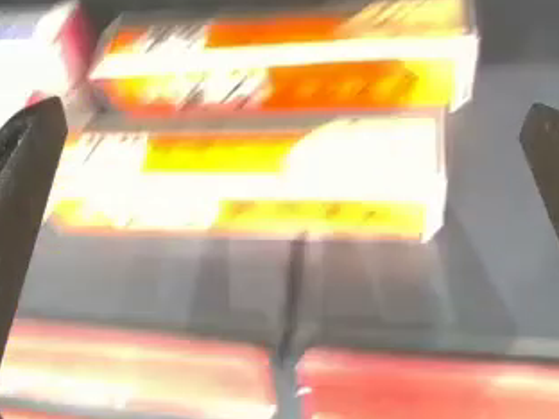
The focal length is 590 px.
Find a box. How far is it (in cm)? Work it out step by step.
Location: (357, 54)
Edge pixels: (93, 67), (478, 48)
Apparent size = √((478 - 93)² + (67 - 48)²) = 385 px
True size ≈ 19.4 cm
Distance = focal length × true size / apparent size = 590 × 19.4 / 385 = 29.7 cm
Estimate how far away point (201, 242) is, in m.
0.294
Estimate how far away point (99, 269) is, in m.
0.298
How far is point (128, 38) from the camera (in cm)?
32.0
